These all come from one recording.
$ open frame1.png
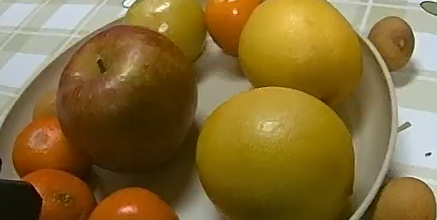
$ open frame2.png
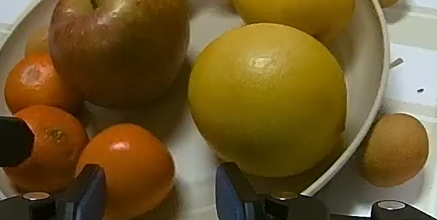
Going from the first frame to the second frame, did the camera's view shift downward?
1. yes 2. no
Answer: 1. yes
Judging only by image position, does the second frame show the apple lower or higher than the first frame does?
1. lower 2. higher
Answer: 2. higher
